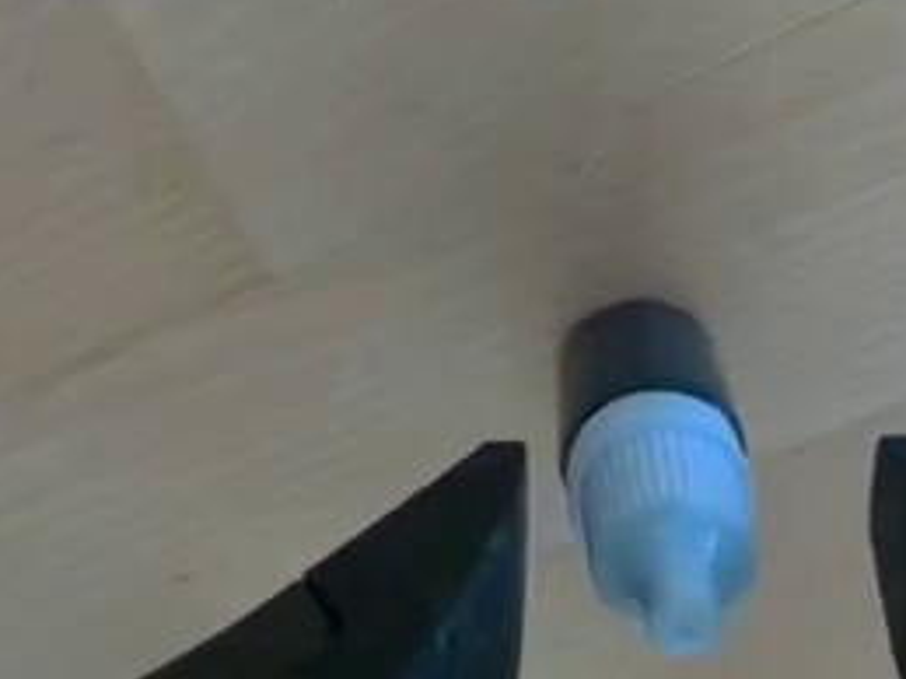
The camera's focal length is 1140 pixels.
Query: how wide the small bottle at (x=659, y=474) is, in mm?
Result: 20 mm
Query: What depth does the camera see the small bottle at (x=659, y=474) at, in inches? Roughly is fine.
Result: 5 in
